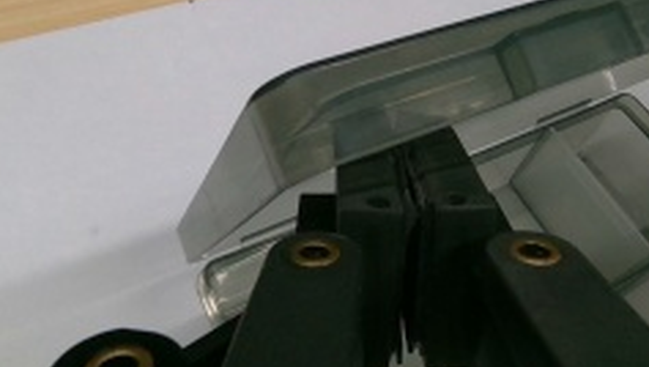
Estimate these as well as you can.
How far does the spot at (64, 20) lie from the point of view of this shot? Reply in plain English.
I'd say 31.2 cm.
So how far away from us is the spot at (160, 250) in this picture? Reply in plain English.
That's 22.9 cm.
Give me the depth of the spot at (9, 299). Reply in plain English.
It's roughly 21.2 cm from the lens.
How far back from the lens is the tray at (644, 234)? Reply in plain English.
22.6 cm, roughly.
